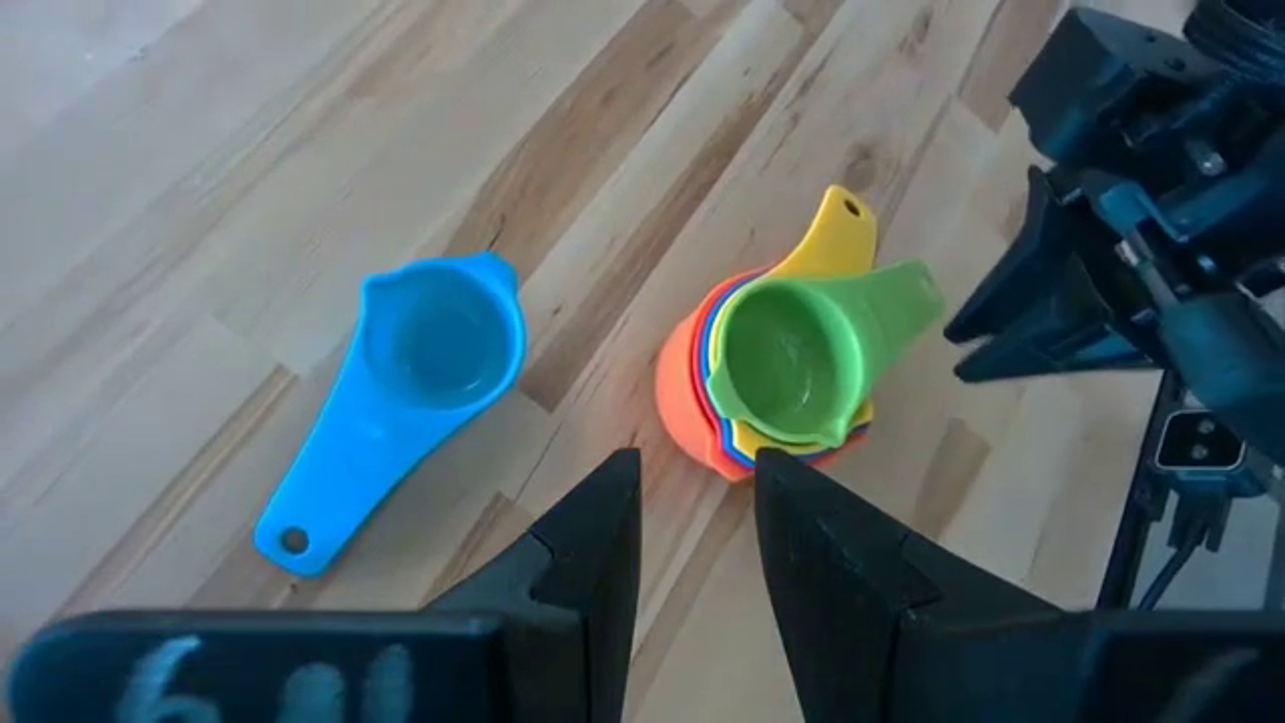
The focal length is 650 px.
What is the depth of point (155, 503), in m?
0.23
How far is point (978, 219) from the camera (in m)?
0.40
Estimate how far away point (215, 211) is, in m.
0.26
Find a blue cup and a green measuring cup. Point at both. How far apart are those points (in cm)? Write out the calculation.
Blue cup: pixel (430, 368), depth ≈ 27.1 cm
Green measuring cup: pixel (814, 334), depth ≈ 28.0 cm
Offset across the image ≈ 16.3 cm
Depth offset = 28.0 - 27.1 = 0.9 cm
Straight-line distance = √(offset across the image² + depth offset²) = √(16.3² + 0.9²) = 16.3 cm
